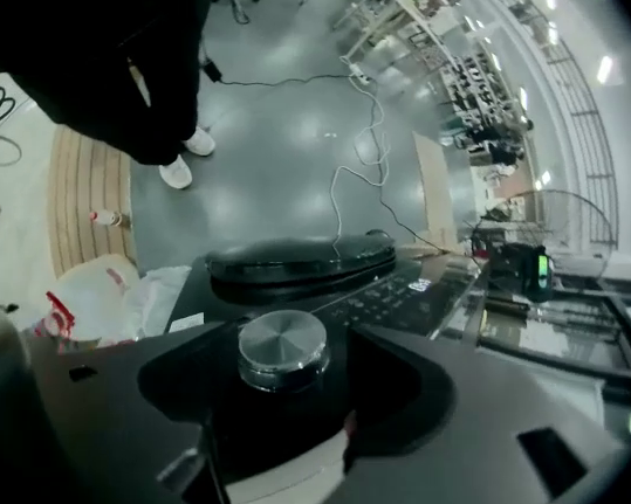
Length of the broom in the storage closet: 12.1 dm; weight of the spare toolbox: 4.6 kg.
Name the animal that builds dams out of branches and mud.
The beaver builds dams out of branches and mud.
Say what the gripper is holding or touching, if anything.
The gripper's jaws are around a round silver knob, though it's hard to tell whether they are touching it.
nearer the camera? the round silver dial near <283, 343> or the spot at pixel <167, 262>
the round silver dial near <283, 343>
What distance is the spot at pixel <372, 165> from the camera at? Report lengths in metres.
about 1.292 meters
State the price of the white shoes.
Can't tell from the photo.
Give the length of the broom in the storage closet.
12.1 dm
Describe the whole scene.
A wide, distorted view shows a gripper close to a black appliance with a shiny metal knob, in a large indoor space with a grey floor. Cables run across the floor, and a person in dark clothes and white shoes stands nearby. Shelves, equipment and bright ceiling lights are visible in the background.
